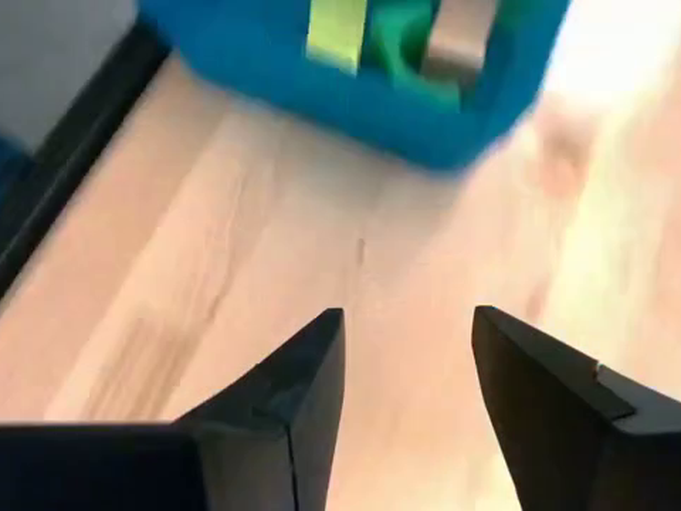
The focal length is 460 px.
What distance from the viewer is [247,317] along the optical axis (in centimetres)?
21.8

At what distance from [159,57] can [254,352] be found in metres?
0.174

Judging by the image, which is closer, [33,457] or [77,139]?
[33,457]

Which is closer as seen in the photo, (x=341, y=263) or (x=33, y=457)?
(x=33, y=457)

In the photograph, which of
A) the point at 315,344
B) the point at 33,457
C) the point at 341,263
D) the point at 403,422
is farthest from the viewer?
the point at 341,263

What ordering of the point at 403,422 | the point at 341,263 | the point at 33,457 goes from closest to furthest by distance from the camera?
the point at 33,457, the point at 403,422, the point at 341,263

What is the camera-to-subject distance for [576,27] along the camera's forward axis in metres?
0.268

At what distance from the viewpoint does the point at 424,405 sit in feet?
0.679

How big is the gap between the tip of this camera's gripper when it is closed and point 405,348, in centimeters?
11.0

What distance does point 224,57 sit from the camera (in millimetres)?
221

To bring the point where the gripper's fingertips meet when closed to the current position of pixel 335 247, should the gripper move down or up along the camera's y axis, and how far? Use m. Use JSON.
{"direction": "up", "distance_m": 0.022}

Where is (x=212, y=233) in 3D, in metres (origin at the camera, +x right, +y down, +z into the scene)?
(-0.063, -0.011, 0.230)

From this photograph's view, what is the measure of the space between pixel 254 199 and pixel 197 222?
0.030m

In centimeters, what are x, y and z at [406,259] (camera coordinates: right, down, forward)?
(3.3, 0.2, 22.7)

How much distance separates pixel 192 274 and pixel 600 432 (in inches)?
7.81

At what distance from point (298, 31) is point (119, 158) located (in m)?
0.120

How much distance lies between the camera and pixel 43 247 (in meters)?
0.229

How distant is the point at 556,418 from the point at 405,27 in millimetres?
209

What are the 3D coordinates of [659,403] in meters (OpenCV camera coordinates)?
(0.043, 0.020, 0.059)

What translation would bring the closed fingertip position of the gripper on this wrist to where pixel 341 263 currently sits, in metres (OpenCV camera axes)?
(-0.015, -0.014, 0.117)

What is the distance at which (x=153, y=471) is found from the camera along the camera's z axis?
3.6 cm

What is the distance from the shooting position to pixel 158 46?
0.260 metres

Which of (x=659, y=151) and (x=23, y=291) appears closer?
(x=23, y=291)

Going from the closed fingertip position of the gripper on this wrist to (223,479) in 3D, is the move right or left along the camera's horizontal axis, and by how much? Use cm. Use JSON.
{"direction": "left", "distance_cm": 2.5}

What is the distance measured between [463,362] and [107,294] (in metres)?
0.171

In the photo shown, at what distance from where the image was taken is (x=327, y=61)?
0.186m

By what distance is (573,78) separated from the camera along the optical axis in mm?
258
